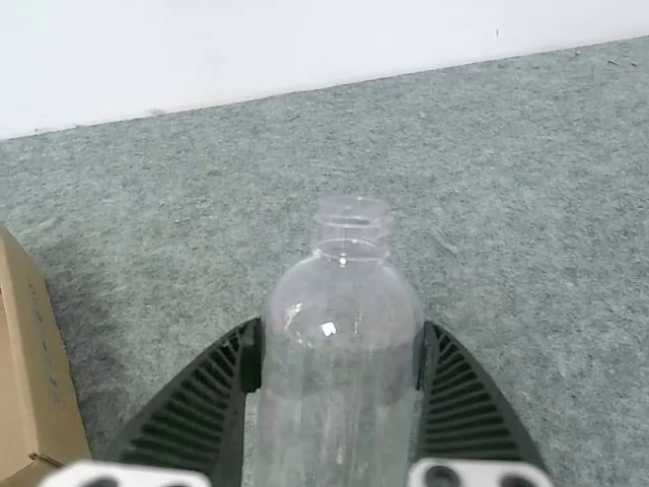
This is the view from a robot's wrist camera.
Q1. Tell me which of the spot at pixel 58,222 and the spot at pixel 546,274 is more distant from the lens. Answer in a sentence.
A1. The spot at pixel 58,222 is further.

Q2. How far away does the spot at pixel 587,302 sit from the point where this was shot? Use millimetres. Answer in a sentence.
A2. The depth is 241 millimeters.

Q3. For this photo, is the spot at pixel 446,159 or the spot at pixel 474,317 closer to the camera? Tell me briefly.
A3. The spot at pixel 474,317, I think.

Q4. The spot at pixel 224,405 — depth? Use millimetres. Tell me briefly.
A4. 98 millimeters or so.

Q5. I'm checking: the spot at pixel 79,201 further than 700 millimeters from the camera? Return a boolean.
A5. False

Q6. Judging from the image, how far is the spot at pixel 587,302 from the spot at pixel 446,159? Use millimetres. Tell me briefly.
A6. Roughly 125 millimeters in a straight line.

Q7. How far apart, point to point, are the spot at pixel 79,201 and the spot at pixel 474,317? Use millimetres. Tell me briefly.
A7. 269 millimeters or so.

